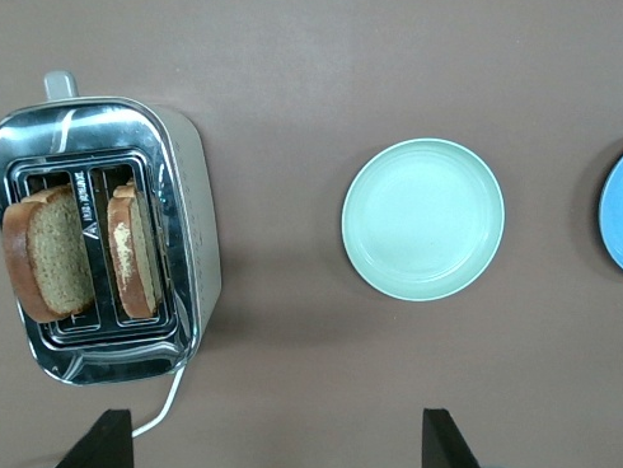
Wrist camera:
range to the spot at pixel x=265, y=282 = 61.7 cm.
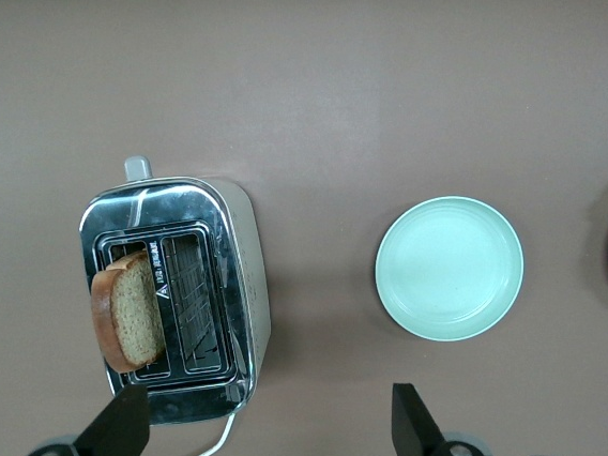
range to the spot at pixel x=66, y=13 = 54.9 cm.
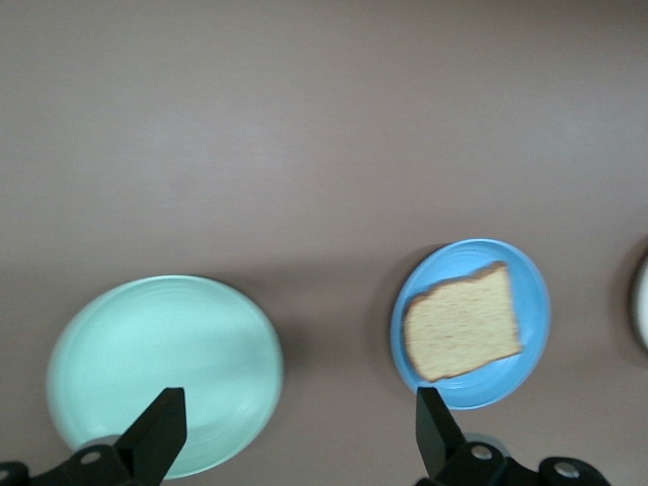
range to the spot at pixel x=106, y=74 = 35.0 cm.
